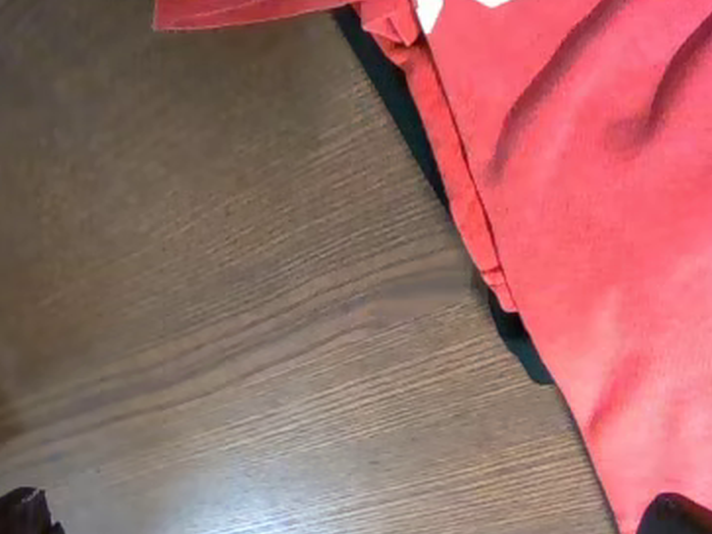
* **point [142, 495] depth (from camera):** 310 millimeters.
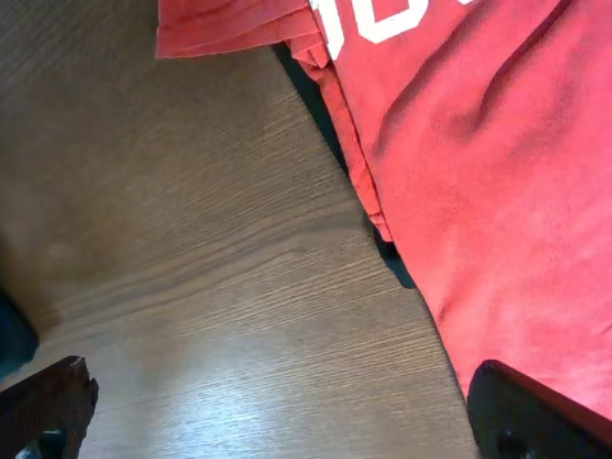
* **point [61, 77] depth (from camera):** 249 millimeters.
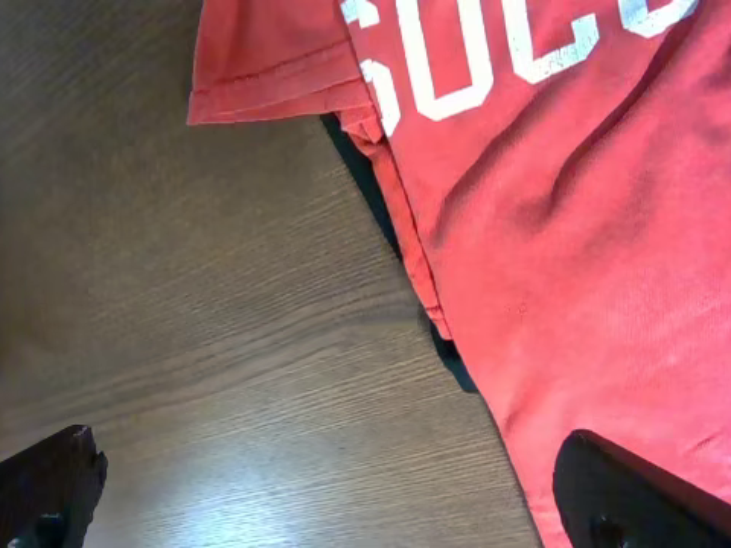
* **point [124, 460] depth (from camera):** 313 millimeters.
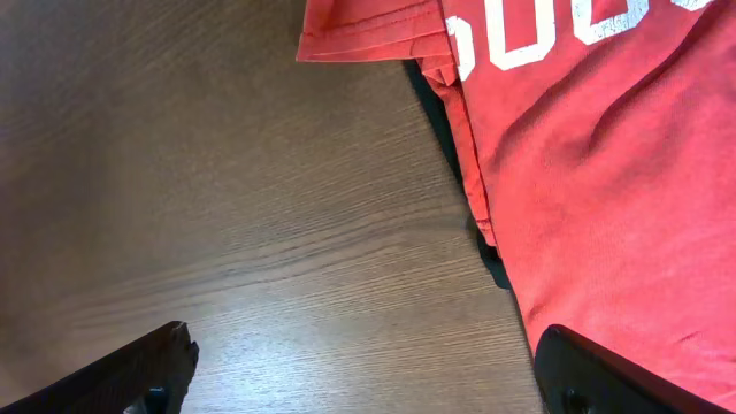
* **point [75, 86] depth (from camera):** 295 millimeters.
